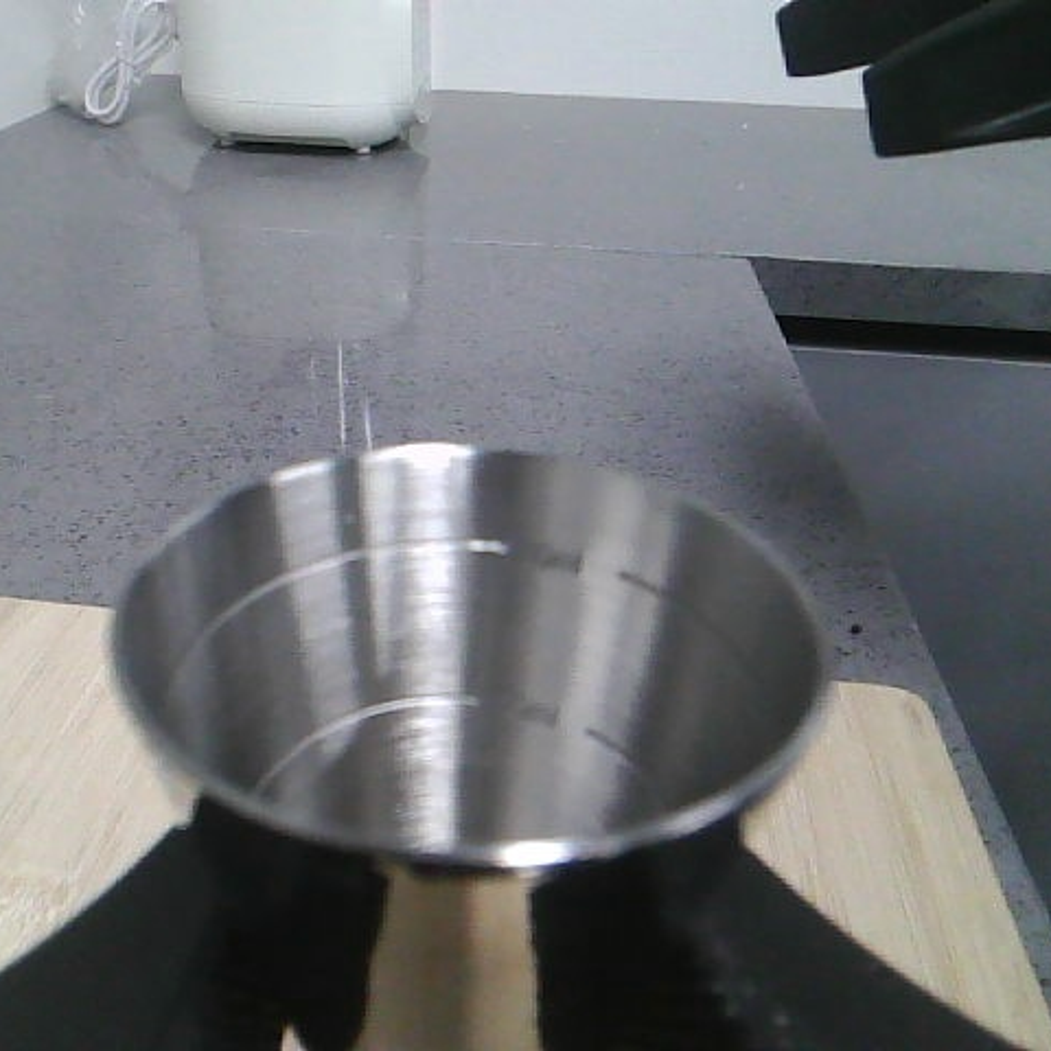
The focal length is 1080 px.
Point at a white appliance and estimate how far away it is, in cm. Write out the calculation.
Location: (276, 71)
Edge pixels: (182, 75), (428, 75)
Size in pixels = 428 - 182 = 246 px
True size: about 20.9 cm
Distance from the camera = focal length * true size / size in pixels = 1080 * 20.9 / 246 = 91.8 cm
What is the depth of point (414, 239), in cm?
73.5
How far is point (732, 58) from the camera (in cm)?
120.3
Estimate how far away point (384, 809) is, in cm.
13.3
